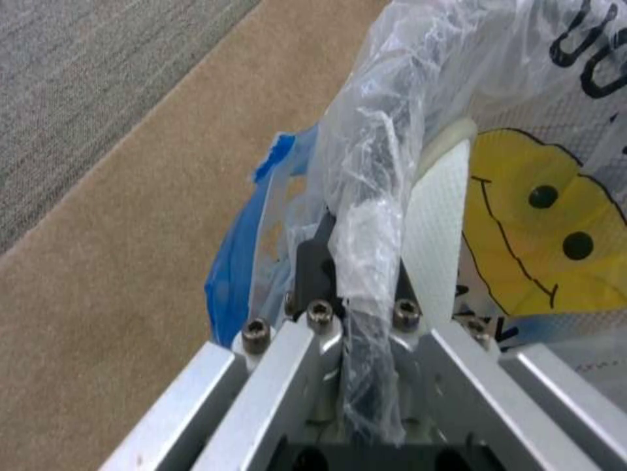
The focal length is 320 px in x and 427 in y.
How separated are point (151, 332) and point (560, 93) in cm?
42.6

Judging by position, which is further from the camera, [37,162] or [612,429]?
[37,162]

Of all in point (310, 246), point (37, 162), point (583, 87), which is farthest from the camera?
point (37, 162)

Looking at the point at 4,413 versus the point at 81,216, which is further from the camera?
the point at 81,216

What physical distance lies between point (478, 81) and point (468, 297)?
0.137 meters

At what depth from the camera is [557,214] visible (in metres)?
0.189

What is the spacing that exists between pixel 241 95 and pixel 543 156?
50.4 cm

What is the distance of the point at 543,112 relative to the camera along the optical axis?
16.0 centimetres

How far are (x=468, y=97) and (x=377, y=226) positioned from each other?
83 mm

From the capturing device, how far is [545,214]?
0.193m

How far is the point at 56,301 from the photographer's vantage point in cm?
37.7

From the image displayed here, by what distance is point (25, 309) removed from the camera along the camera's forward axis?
0.365 metres

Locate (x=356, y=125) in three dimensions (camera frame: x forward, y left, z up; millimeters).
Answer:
(116, -15, 31)

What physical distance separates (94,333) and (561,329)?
1.501 ft

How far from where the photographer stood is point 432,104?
13.3 cm

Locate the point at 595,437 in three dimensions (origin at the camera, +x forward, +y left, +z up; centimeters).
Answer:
(6.4, -5.7, -3.0)

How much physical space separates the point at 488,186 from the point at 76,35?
66.2 centimetres

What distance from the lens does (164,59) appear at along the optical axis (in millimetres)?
565

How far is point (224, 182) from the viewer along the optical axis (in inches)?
19.61

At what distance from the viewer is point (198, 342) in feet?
1.320

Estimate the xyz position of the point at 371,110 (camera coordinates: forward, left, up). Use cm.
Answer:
(11.5, -2.0, 3.4)

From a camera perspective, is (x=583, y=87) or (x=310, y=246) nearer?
(x=310, y=246)

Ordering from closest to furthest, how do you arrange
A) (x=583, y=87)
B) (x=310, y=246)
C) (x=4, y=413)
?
(x=310, y=246) → (x=583, y=87) → (x=4, y=413)
